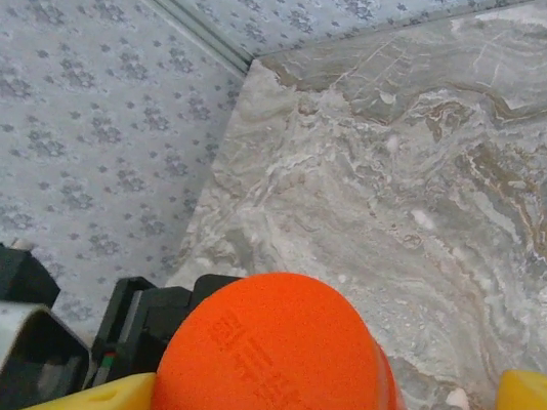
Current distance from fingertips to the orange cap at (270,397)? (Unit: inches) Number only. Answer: 0.7
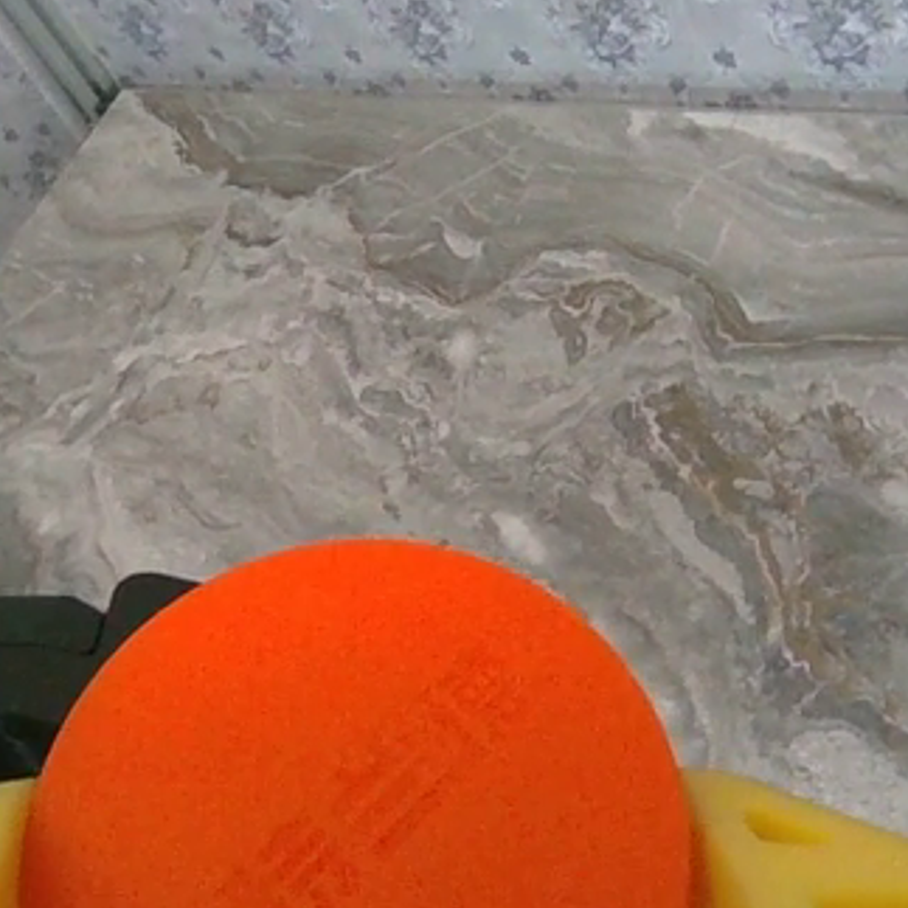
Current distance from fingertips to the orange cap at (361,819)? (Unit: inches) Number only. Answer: 0.7
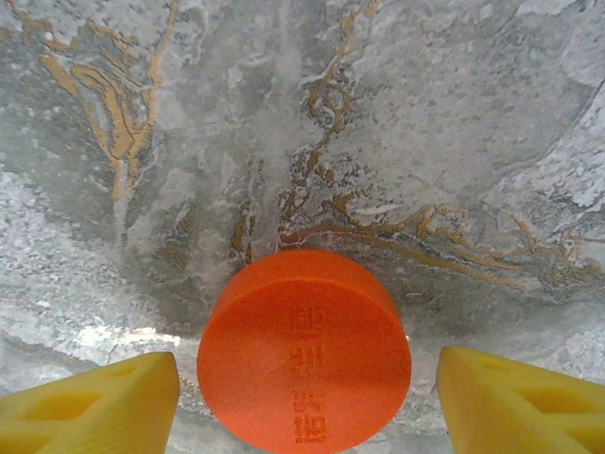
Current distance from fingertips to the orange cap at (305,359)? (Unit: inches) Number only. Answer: 0.4
